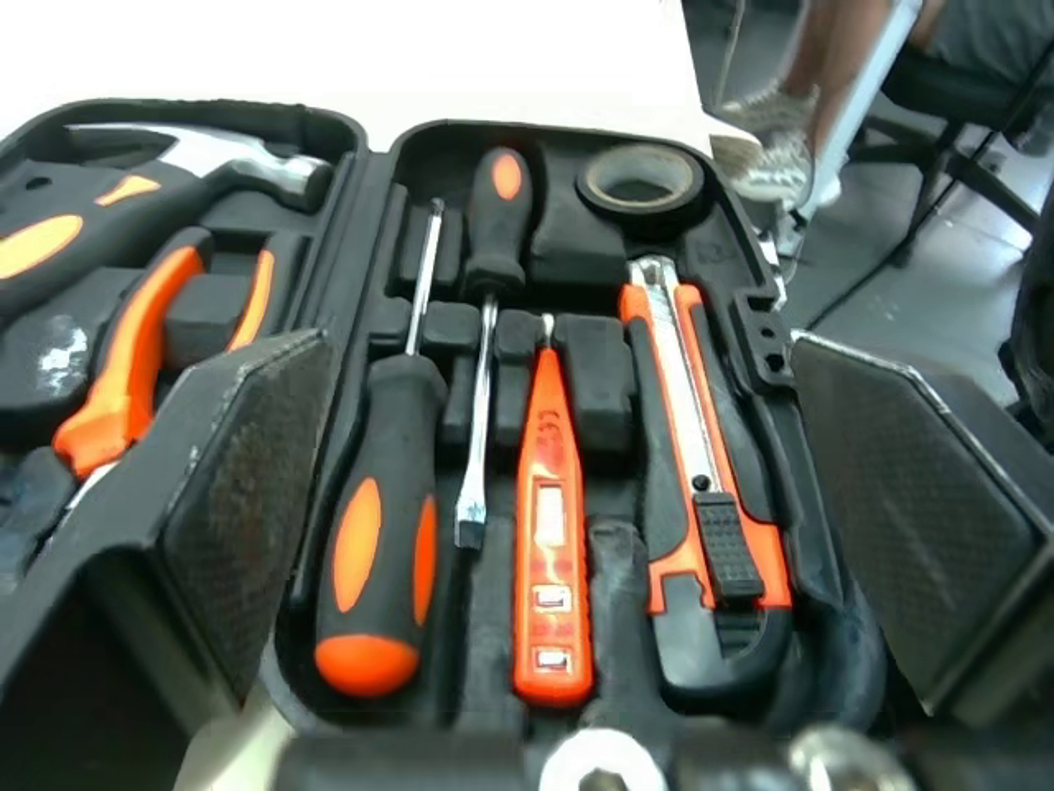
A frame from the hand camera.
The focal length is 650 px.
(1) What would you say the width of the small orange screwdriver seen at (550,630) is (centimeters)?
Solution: 1.7 centimetres
